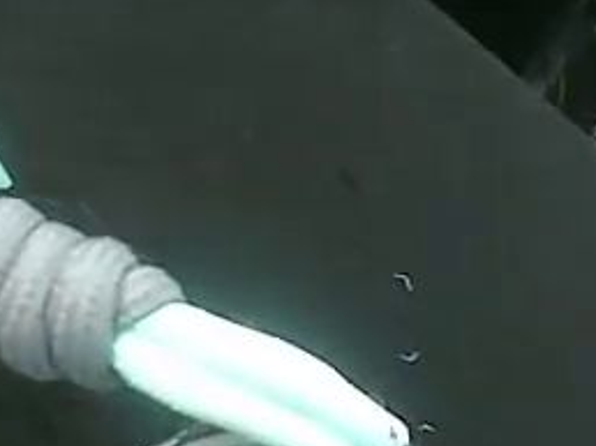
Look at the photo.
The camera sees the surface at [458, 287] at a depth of 40.8 centimeters.
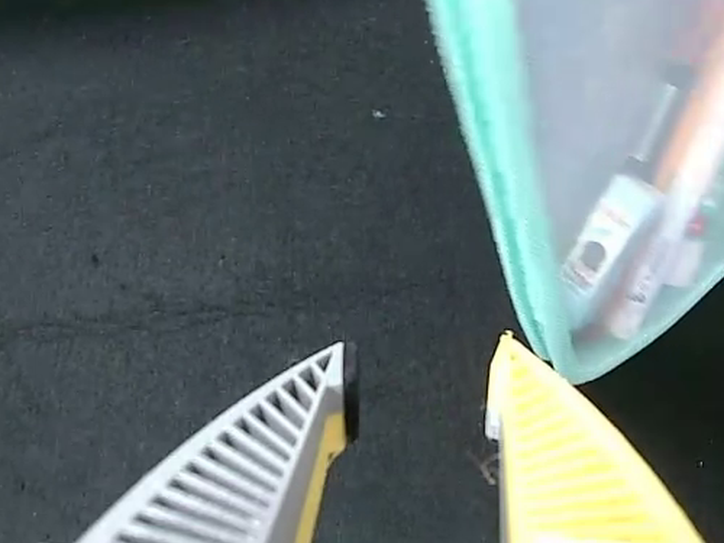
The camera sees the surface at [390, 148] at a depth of 34.6 centimeters.
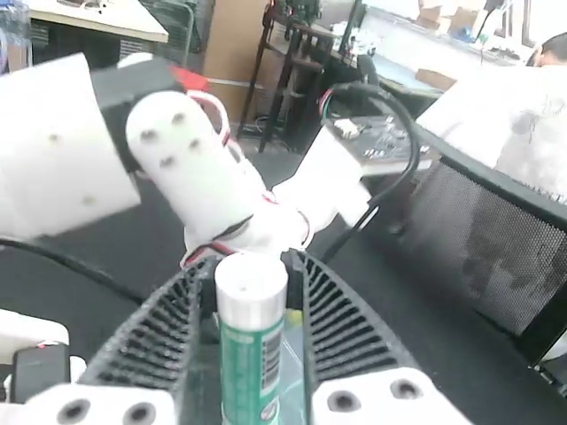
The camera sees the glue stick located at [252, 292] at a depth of 11.2 centimeters.
